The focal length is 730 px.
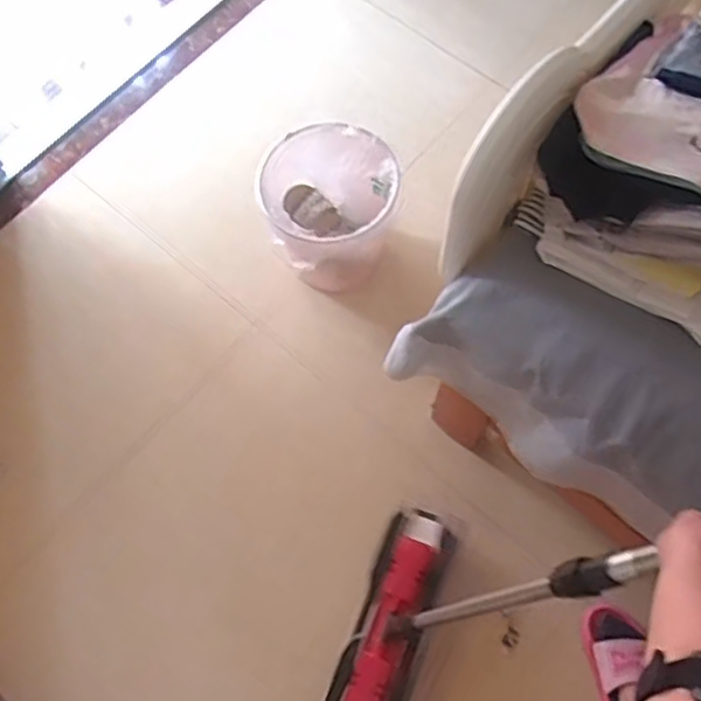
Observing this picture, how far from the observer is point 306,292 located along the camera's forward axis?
59.34 inches

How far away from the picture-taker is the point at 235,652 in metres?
1.320

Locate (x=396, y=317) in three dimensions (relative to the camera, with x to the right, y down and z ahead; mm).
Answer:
(93, -67, 1480)

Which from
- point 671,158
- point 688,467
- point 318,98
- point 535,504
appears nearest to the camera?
point 671,158

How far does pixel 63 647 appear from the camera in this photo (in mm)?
1297

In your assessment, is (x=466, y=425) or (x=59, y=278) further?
(x=59, y=278)

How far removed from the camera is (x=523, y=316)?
0.893 meters

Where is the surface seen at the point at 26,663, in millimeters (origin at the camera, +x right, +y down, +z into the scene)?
(-572, 552, 1286)

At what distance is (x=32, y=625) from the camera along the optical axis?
131.3 centimetres

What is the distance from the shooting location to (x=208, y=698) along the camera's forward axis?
1289 mm

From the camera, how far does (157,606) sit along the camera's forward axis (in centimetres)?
133.3

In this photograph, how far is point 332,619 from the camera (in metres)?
1.348

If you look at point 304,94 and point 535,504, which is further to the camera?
point 304,94

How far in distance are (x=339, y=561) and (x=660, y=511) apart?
0.635 m

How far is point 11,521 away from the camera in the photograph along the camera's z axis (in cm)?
139.6

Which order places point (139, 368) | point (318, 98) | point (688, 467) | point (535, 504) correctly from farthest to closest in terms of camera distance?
1. point (318, 98)
2. point (139, 368)
3. point (535, 504)
4. point (688, 467)

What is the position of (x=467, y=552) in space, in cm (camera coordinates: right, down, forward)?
(20.5, 35.2, 127.8)

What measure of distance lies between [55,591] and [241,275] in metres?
0.698

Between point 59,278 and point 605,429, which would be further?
point 59,278

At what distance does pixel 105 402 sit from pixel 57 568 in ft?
1.079

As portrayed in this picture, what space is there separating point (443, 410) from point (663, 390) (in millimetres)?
571

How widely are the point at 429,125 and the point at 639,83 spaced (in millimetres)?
975

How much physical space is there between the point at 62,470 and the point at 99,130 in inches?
31.03
